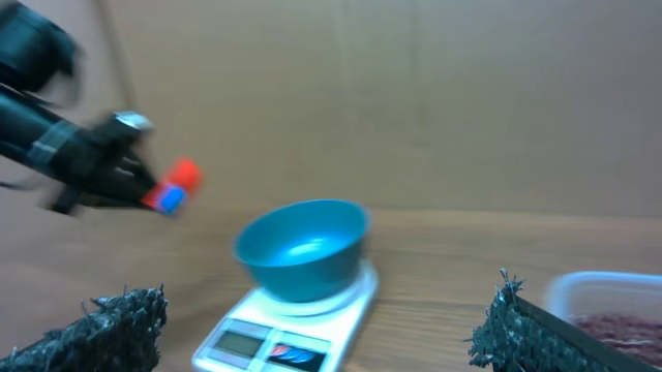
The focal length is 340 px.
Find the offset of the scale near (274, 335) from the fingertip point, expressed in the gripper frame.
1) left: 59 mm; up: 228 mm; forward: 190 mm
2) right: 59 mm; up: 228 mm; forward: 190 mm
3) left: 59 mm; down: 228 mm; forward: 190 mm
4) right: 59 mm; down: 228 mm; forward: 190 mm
3)
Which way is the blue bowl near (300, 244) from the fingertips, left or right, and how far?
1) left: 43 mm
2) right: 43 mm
1)
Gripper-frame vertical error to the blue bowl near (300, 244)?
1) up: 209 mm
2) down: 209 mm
2)
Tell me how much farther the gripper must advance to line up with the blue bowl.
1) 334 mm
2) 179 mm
1)
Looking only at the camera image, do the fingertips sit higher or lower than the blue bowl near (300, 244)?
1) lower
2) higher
1)
